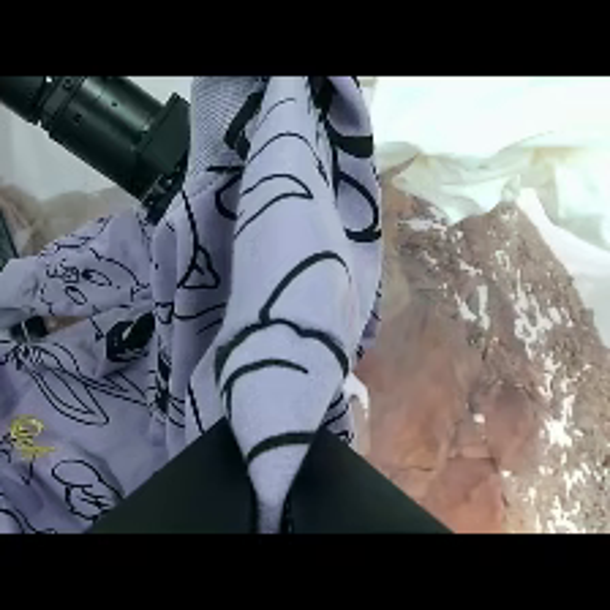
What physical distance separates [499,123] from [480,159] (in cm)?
3.2

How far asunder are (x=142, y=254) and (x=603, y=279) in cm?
41.0

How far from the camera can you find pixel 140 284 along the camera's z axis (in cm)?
60.6

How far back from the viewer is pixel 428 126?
0.571 meters

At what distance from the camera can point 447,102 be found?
0.566 metres

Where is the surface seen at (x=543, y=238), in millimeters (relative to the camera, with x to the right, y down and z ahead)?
(237, -86, 531)

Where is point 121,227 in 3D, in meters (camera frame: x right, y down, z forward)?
(-0.147, -0.114, 0.640)

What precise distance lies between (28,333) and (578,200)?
52.5cm

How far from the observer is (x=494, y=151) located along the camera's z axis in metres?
0.540

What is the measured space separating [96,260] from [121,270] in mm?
31

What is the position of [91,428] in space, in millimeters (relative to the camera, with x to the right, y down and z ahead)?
(-147, 76, 530)

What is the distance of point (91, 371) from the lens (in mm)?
555

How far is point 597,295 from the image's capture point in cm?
48.8

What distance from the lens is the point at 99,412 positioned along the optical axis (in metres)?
0.538

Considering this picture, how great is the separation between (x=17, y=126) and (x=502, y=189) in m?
0.647

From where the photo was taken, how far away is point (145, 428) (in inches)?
20.55

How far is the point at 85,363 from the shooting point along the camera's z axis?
557mm
